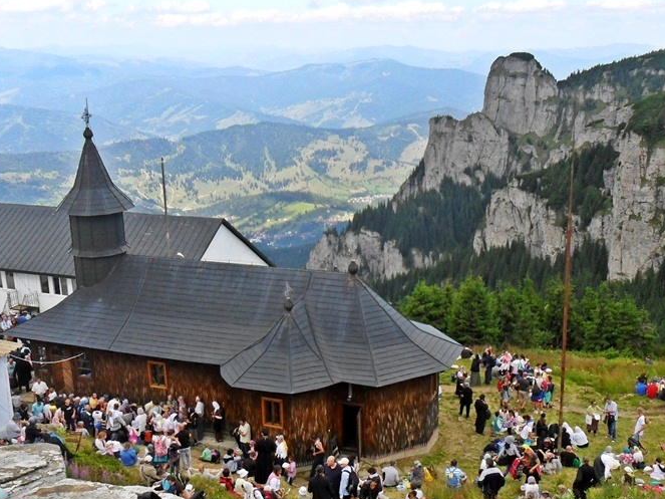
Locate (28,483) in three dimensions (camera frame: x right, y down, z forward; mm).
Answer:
(-5723, 4423, 13249)

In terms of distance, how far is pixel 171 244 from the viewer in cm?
3799

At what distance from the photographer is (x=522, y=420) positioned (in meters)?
21.9

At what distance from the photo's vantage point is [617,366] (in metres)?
31.1

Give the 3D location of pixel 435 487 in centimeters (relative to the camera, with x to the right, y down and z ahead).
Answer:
(270, 621, 1764)

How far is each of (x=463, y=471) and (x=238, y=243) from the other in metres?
23.0

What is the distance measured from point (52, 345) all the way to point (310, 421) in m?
11.2

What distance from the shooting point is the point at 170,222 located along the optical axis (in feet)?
129

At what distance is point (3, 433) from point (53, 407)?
4.86 metres

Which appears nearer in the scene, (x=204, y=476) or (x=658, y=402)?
(x=204, y=476)

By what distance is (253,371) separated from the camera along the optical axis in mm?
21254

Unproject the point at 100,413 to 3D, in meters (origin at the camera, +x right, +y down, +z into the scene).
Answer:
(-7.12, 5.05, 21.52)

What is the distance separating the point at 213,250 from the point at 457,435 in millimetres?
19430

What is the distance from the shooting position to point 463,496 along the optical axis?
16.0 m

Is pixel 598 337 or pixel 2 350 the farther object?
pixel 598 337

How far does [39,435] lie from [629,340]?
33944 mm

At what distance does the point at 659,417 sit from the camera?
24.2 metres

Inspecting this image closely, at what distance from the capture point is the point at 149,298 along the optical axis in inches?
1006

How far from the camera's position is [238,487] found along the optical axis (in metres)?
16.7

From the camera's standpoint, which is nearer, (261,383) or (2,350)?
(2,350)

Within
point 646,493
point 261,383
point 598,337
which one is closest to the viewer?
point 646,493

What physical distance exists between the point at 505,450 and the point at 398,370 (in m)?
4.00

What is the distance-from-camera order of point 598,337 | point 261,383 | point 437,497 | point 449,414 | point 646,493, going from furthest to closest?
point 598,337
point 449,414
point 261,383
point 437,497
point 646,493
